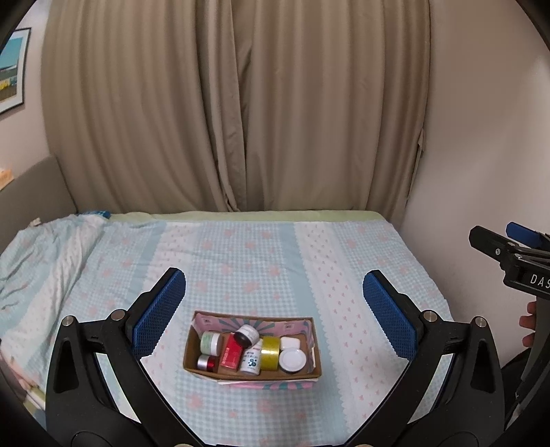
- Guess how far the bed at pixel (344, 248) is from the lens. [centimeters] Answer in a sentence. It may not be in the frame, in which case answer "none".
- That's 83.7 centimeters.
- How far away from the viewer does the spot at (287, 216) sit (centimeters)? Tell me briefly.
- 101.1 centimeters from the camera.
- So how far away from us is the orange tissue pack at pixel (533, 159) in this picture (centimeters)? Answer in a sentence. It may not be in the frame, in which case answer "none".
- none
- how far away is the spot at (378, 250) from the camera in this shot
[centimeters] Tell me briefly.
- Roughly 82.5 centimeters.
